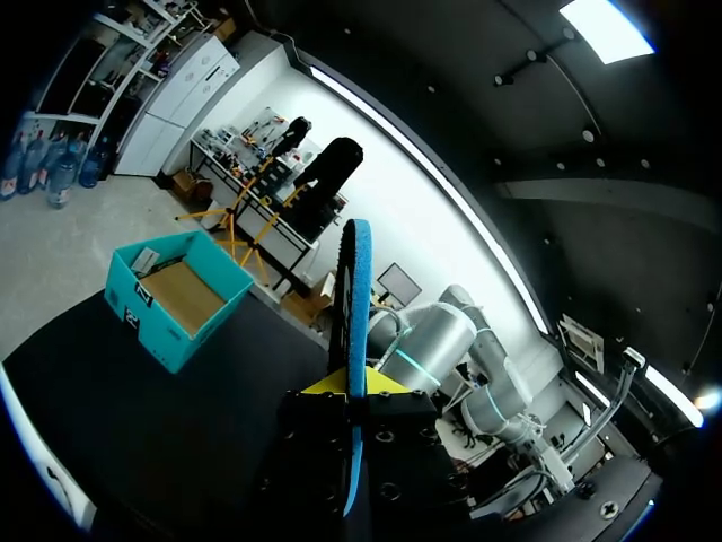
distance from point [361, 105] to the teal box at [169, 306] is roughly 3.03 m
The teal box at [169, 306] sits 0.53 m from the camera.
In camera coordinates, point [320, 258] has a depth of 3.36 m.
